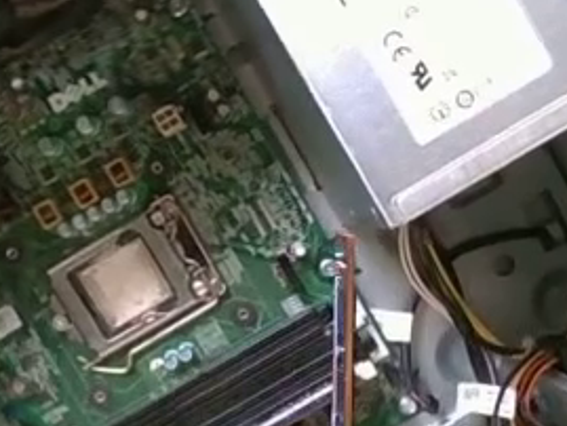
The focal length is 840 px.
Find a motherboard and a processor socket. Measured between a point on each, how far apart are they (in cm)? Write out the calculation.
Motherboard: pixel (38, 298), depth ≈ 37.3 cm
Processor socket: pixel (138, 283), depth ≈ 36.8 cm
Gap in the image plane ≈ 4.6 cm
Depth gap = 37.3 − 36.8 = 0.5 cm
Total distance = √(gap in the image plane² + depth gap²) = √(4.6² + 0.5²) = 4.6 cm
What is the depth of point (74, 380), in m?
0.38
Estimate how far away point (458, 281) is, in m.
0.38
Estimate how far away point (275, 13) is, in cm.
22.4
